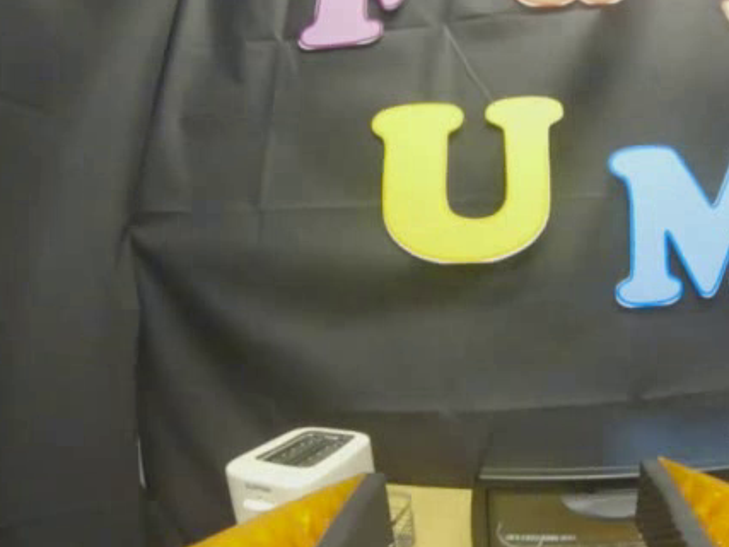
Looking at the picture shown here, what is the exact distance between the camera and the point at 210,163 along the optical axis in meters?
1.103

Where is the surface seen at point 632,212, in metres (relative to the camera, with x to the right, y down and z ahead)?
(0.463, -0.116, 0.859)

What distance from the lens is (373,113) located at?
1.026m

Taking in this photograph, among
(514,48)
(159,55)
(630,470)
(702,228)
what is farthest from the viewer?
(159,55)

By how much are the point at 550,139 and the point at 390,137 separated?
30.2cm

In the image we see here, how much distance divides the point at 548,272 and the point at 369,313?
330 millimetres

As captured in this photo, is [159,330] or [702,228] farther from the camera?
[159,330]

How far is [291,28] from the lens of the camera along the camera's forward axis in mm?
1113

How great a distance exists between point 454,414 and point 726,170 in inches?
27.93

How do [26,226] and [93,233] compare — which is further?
[93,233]

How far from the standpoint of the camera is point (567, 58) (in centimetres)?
92.3

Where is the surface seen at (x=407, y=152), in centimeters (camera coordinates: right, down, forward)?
(7.5, -25.3, 99.0)

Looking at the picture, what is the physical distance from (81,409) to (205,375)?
0.926 feet

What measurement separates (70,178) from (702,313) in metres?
1.174

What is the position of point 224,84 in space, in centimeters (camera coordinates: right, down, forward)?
(-33.3, -46.2, 113.5)

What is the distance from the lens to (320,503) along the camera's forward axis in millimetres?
137

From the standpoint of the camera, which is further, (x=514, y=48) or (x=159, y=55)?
(x=159, y=55)

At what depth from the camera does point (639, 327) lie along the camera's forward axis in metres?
0.840

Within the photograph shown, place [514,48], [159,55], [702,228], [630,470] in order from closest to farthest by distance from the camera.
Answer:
[630,470], [702,228], [514,48], [159,55]

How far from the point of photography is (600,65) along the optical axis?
90.2cm

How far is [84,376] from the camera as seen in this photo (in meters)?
0.907

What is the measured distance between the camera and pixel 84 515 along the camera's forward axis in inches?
32.76

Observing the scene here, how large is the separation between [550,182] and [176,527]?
1.174m
